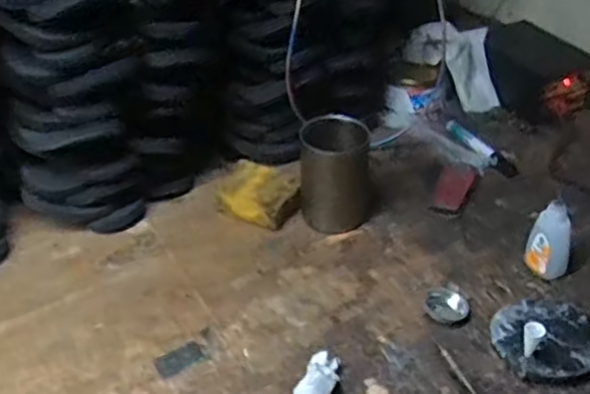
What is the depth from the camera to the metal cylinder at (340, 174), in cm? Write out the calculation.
Opposite edges: (335, 114), (337, 234)
Physical size across the line of sight ≈ 13.6 cm
Size in the image = √((337 - 335)² + (234 - 114)²) = 120 px
Focal length ≈ 650 px
Depth = focal length · physical size / size in the image = 650 · 13.6 / 120 = 73.7 cm
